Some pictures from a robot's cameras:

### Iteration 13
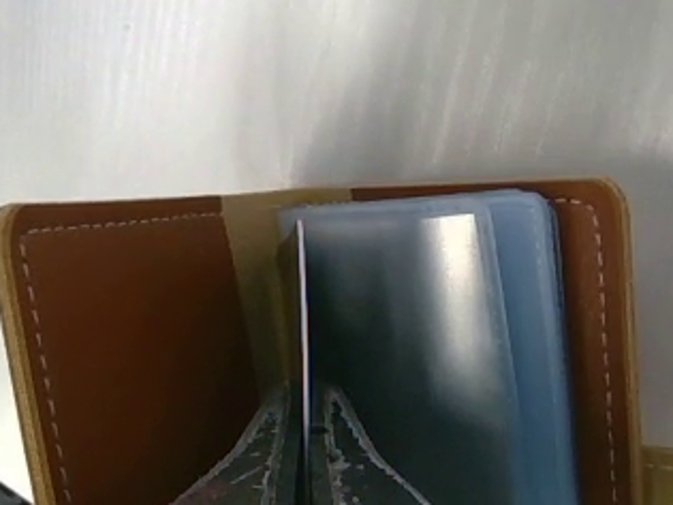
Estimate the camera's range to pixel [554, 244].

0.122 metres


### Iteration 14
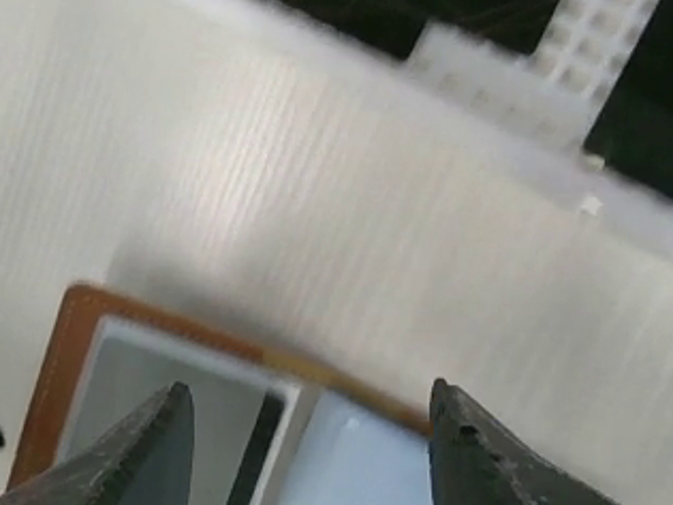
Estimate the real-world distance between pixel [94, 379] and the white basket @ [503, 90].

0.134 metres

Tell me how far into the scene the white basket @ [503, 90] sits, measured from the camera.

0.219 metres

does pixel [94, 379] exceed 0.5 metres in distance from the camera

No

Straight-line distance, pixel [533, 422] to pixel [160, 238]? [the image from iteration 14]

0.125 metres


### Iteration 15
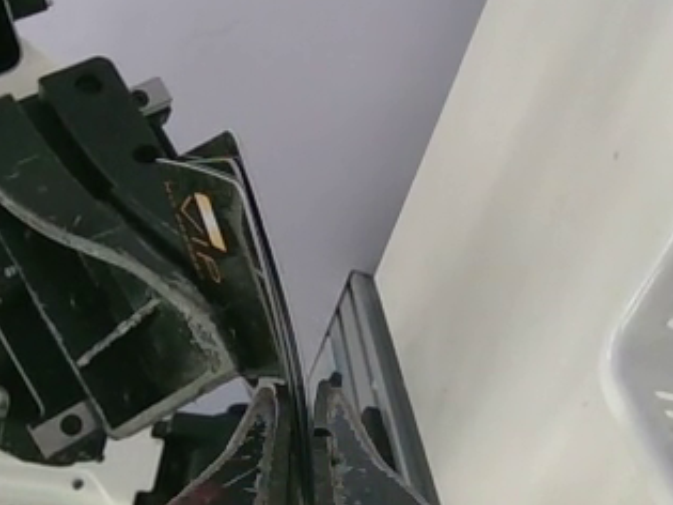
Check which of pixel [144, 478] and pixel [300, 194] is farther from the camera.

Pixel [300, 194]


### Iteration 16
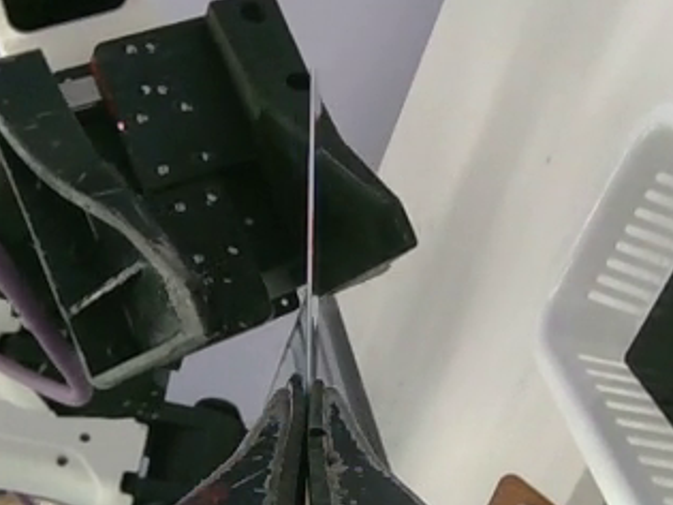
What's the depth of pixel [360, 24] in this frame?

0.770 metres

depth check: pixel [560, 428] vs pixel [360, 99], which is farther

Pixel [360, 99]

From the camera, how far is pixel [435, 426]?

0.487 metres

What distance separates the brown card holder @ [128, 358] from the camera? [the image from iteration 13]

0.126 metres

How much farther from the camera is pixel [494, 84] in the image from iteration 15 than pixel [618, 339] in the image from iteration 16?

0.261 metres

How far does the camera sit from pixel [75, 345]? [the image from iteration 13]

0.119 metres

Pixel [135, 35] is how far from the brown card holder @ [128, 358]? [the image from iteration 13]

0.096 metres

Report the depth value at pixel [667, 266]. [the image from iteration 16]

0.313 metres

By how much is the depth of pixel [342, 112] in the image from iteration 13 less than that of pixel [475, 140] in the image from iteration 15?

0.424 metres

